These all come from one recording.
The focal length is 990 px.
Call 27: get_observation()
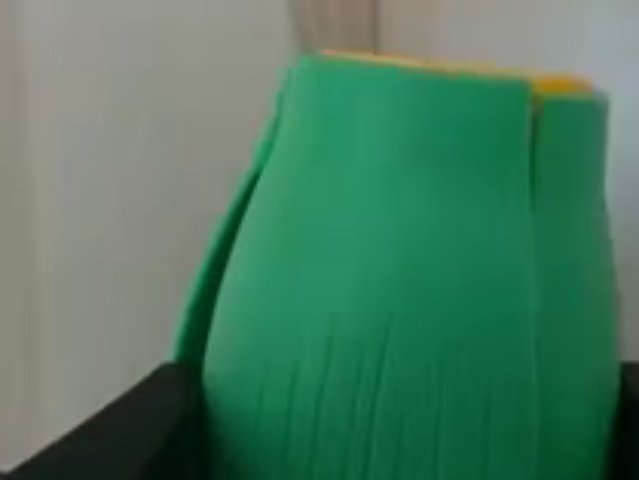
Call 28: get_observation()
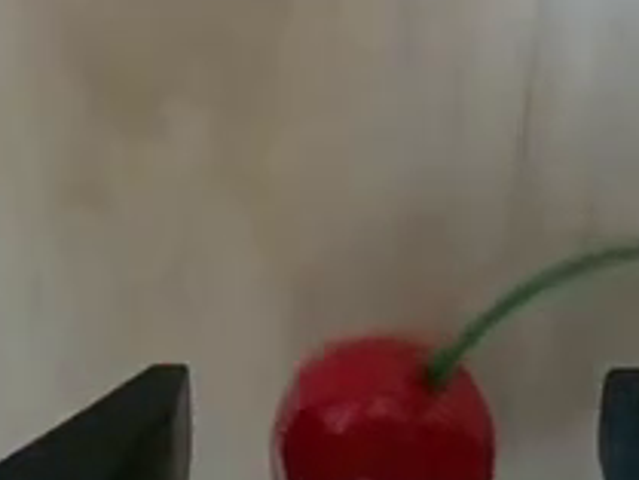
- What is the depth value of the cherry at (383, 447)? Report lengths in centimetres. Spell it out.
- Twelve centimetres.
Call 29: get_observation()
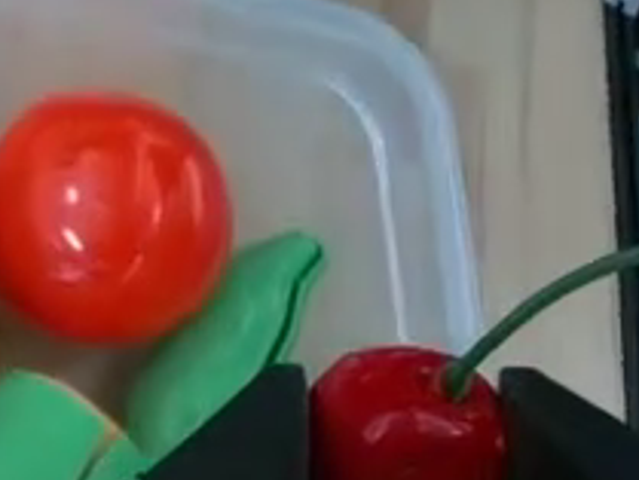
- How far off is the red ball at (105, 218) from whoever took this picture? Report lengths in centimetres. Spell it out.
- Twenty-two centimetres.
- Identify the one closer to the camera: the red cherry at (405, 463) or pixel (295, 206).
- The red cherry at (405, 463).
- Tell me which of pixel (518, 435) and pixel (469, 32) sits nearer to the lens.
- Pixel (518, 435).
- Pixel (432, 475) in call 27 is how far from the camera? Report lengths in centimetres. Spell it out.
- Ten centimetres.
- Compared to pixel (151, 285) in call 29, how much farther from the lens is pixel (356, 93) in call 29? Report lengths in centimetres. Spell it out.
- Twelve centimetres.
